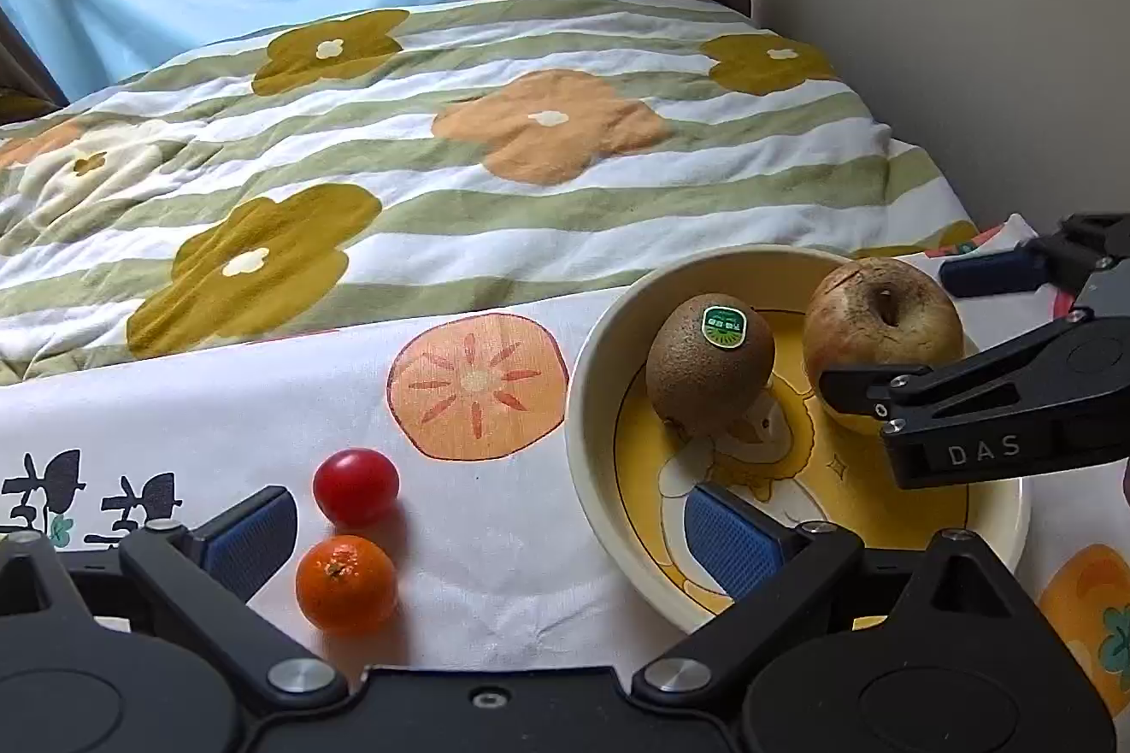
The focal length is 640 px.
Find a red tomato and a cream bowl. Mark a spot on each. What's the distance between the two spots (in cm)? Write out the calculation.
Red tomato: at (356, 486), depth ≈ 23.3 cm
Cream bowl: at (587, 371), depth ≈ 24.3 cm
Difference across the image ≈ 9.8 cm
Depth difference = 24.3 - 23.3 = 1.0 cm
Distance = √(difference across the image² + depth difference²) = √(9.8² + 1.0²) = 9.9 cm
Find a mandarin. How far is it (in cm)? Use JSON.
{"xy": [345, 585], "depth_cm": 20.1}
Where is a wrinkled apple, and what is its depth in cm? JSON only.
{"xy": [882, 311], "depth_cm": 21.3}
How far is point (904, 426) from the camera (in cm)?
14.6
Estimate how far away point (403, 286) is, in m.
0.580
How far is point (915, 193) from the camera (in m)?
0.598
